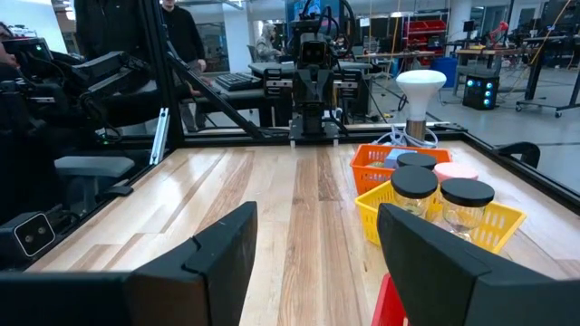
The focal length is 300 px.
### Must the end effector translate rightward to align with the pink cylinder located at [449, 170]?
yes

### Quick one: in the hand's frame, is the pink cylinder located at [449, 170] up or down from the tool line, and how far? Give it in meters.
0.064 m down

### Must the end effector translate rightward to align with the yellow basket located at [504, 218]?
yes

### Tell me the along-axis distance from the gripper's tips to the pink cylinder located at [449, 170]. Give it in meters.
approximately 0.208 m

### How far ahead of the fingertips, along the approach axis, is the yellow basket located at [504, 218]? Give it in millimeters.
approximately 191 mm

